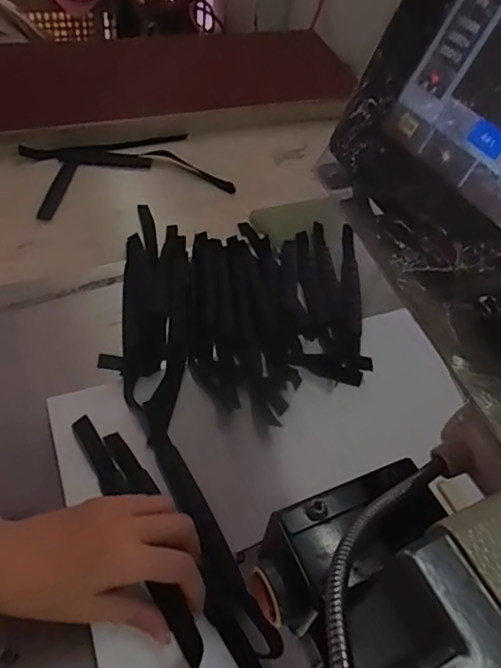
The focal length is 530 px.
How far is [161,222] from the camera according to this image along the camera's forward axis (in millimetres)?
606

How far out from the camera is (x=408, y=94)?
0.222 m

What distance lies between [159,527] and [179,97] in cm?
93.0

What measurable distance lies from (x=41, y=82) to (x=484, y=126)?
931mm

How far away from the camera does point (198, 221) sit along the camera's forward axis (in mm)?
606

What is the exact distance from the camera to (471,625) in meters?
0.131

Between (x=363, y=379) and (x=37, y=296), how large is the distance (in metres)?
0.316

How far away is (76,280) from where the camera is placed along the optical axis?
52.4 centimetres

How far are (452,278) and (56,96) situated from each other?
0.958 metres

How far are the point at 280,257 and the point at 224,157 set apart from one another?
21.0cm

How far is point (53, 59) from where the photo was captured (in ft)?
2.976

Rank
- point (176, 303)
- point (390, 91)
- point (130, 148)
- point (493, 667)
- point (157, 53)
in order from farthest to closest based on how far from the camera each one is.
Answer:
1. point (157, 53)
2. point (130, 148)
3. point (176, 303)
4. point (390, 91)
5. point (493, 667)

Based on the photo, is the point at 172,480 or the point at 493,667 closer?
the point at 493,667

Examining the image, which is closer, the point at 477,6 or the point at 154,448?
the point at 477,6

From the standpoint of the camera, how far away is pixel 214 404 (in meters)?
0.440

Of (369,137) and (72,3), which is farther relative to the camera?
(72,3)

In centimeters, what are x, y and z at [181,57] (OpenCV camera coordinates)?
(-12.9, -52.0, 99.1)

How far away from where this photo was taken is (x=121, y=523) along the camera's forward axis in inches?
12.14

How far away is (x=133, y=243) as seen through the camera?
566mm

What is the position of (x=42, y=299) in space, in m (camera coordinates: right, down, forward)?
(-0.199, -0.034, 0.505)

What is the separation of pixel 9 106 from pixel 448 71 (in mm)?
934

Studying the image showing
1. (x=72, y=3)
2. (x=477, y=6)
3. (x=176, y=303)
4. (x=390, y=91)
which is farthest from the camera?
(x=72, y=3)

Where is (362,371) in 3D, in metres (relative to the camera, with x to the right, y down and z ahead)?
(0.099, 0.033, 0.468)
